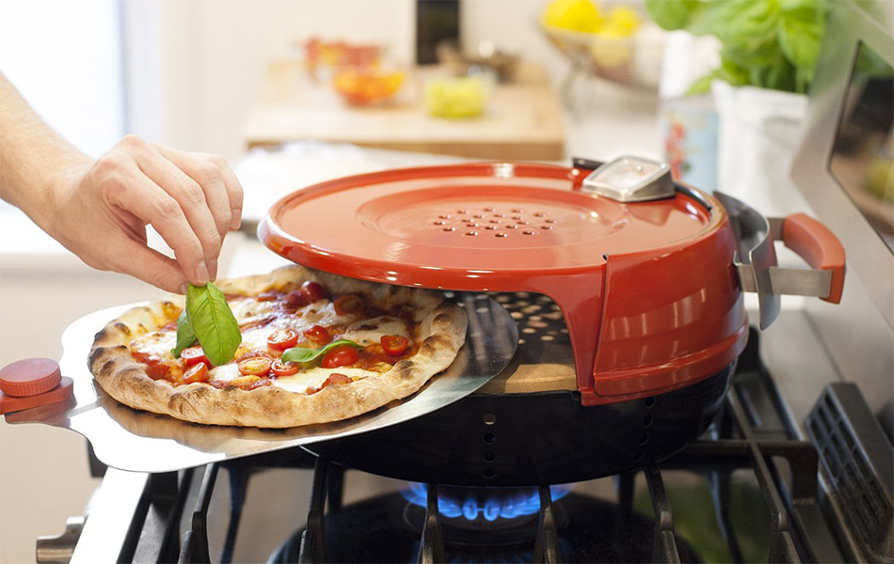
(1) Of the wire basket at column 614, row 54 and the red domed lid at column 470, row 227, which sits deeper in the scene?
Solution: wire basket
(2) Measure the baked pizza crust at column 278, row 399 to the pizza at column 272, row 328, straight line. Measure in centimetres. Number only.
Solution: 15.2
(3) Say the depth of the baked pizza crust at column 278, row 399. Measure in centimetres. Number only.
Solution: 106.0
